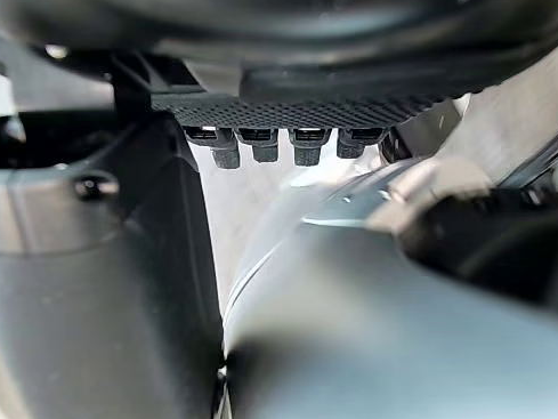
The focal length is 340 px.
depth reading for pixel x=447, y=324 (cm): 6.7
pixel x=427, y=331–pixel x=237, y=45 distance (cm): 6.2
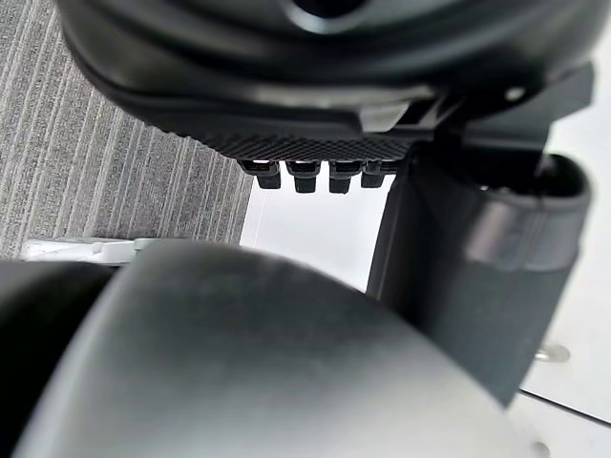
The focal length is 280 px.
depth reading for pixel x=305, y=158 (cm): 8.1
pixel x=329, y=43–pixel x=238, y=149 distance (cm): 3.8
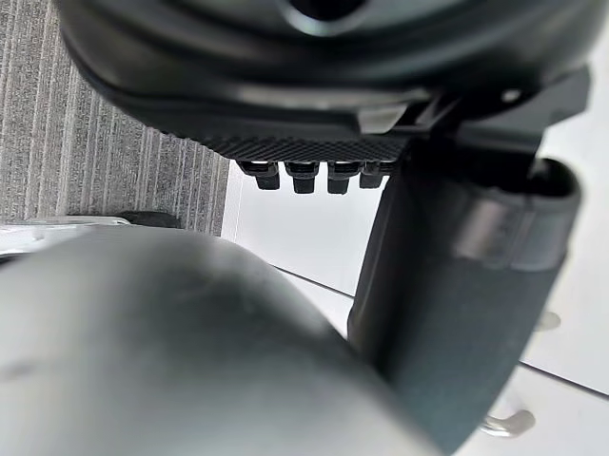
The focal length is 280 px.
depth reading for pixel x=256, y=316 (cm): 7.0
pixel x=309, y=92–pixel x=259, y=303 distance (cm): 5.9
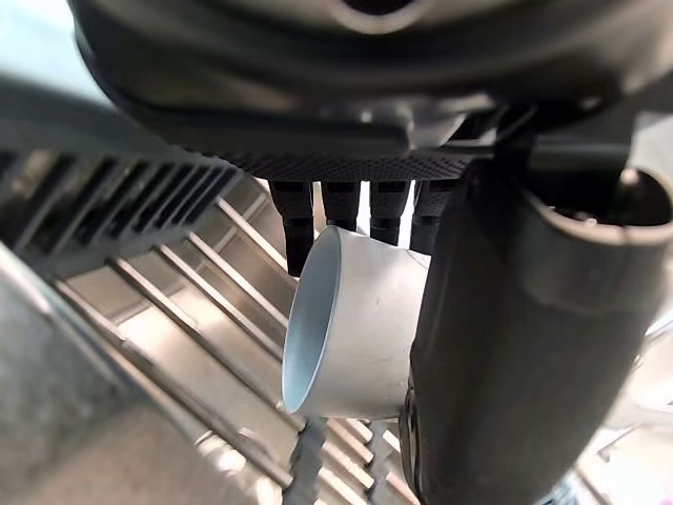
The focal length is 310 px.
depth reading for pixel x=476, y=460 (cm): 6.6
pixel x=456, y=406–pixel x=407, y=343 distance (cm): 3.7
